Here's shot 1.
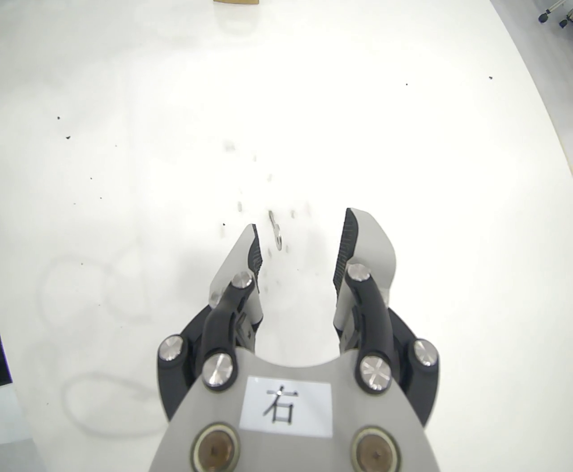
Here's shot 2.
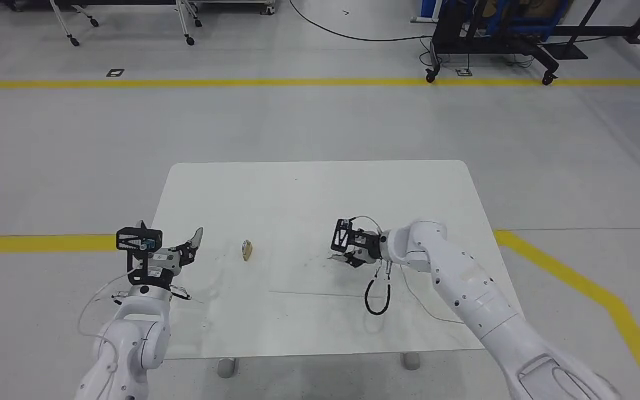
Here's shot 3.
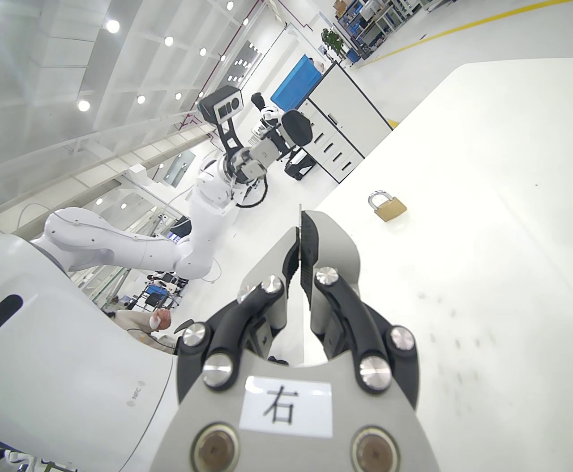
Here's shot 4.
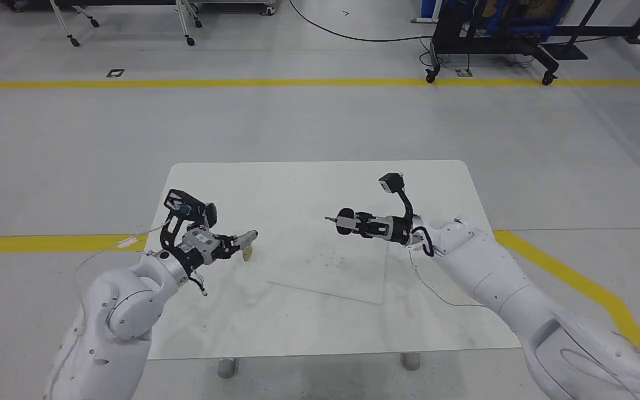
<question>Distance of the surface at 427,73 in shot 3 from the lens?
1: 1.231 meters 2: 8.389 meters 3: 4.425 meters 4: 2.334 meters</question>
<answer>4</answer>
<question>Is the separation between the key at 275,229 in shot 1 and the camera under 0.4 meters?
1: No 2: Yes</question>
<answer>2</answer>
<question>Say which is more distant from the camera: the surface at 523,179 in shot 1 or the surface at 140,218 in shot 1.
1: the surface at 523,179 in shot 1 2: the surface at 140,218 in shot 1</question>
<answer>1</answer>
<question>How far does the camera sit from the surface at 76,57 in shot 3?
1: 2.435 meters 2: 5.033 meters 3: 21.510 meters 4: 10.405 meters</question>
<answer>1</answer>
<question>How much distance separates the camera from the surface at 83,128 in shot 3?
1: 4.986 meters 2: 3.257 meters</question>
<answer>2</answer>
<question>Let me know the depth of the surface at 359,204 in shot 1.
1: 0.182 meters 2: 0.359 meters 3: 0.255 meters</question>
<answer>1</answer>
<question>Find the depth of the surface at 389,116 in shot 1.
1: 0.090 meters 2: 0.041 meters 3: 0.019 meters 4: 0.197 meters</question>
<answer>4</answer>
